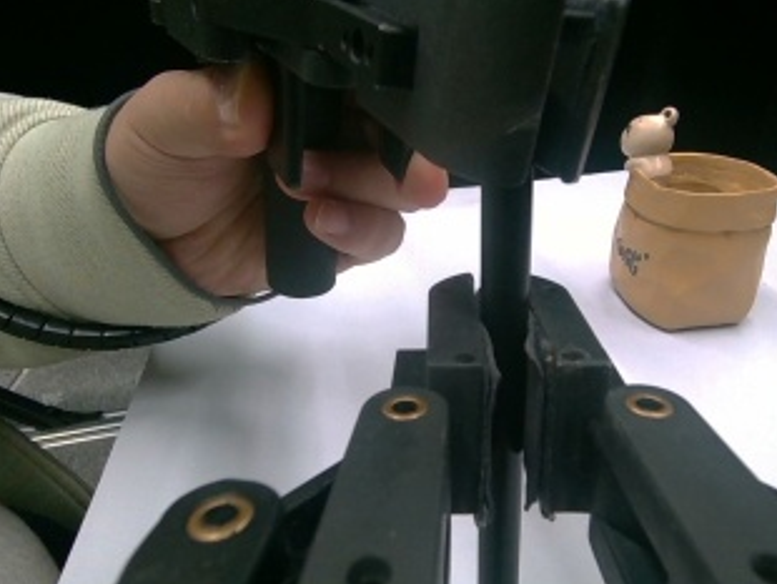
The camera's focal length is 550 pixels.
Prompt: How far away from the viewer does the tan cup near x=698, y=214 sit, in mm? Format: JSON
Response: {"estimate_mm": 255}

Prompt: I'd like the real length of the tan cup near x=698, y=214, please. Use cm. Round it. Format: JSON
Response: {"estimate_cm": 10}

